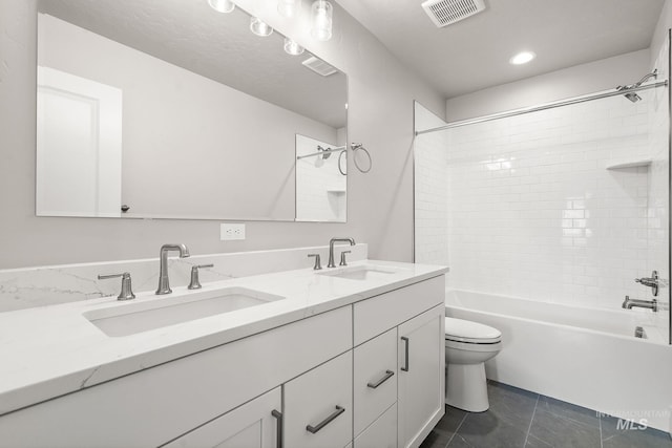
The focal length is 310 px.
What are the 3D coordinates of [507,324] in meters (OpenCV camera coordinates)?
(1.23, 0.72, 2.22)

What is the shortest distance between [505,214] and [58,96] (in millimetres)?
3292

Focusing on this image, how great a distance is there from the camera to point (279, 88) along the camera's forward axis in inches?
65.2

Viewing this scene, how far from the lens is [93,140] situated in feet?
3.40

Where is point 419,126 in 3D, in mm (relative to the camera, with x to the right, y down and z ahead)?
(766, -896, 2850)

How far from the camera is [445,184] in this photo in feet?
11.0

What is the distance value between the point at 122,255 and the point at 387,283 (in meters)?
0.98

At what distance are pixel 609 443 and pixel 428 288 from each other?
1.26 metres

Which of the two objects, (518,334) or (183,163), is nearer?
(183,163)

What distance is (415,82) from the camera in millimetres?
2805

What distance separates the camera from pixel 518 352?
86.1 inches

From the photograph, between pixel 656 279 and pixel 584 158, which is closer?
pixel 656 279

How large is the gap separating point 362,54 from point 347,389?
2.08 m

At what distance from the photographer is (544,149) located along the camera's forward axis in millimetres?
2852

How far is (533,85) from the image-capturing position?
2.88 m

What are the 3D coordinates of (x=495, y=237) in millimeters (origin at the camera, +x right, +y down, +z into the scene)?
(1593, 137, 3111)

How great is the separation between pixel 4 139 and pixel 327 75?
150 cm

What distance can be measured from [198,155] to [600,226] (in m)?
3.08

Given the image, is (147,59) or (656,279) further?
(656,279)

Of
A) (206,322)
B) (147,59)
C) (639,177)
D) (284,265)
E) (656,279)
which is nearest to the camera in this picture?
(206,322)

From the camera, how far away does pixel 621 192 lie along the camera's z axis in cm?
250

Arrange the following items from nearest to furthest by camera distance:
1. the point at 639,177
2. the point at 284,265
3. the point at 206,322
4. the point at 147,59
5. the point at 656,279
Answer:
the point at 206,322 → the point at 147,59 → the point at 284,265 → the point at 656,279 → the point at 639,177

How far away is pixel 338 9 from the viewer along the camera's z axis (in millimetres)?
1987
